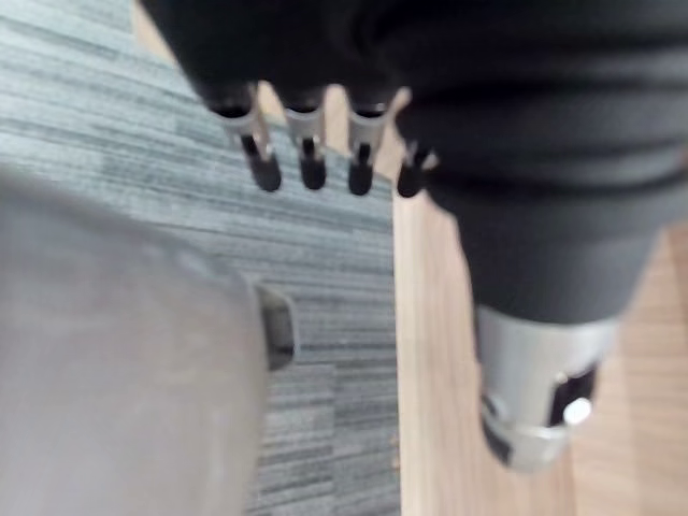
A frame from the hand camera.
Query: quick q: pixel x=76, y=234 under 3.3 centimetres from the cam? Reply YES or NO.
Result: NO
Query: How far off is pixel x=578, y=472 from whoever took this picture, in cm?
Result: 56.8 centimetres
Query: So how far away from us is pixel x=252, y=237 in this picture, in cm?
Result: 46.4 centimetres
